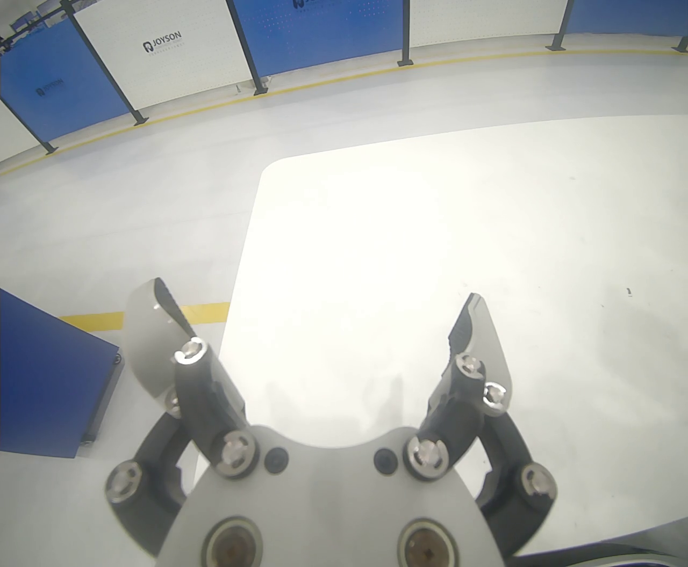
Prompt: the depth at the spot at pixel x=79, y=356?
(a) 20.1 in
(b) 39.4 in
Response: (b)

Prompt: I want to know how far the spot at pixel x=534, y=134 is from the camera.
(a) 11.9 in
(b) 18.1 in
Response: (b)

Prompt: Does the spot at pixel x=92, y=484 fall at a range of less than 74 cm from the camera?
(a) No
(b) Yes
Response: (a)

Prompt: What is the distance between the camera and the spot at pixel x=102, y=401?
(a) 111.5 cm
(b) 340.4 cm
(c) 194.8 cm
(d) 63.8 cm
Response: (a)

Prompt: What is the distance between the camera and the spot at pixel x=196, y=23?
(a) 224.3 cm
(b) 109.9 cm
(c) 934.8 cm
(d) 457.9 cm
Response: (a)

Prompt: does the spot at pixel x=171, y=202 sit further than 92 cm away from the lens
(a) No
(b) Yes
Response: (b)

